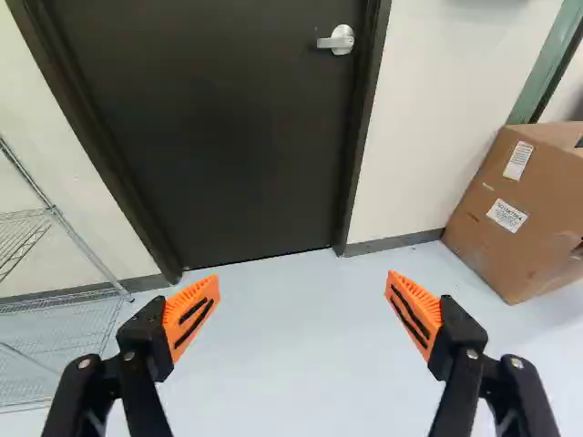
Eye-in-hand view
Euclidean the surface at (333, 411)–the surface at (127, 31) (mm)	1379
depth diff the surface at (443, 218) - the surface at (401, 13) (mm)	598
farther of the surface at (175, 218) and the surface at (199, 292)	surface at (175, 218)
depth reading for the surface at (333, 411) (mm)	753
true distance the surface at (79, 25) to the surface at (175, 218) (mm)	696
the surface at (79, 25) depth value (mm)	584
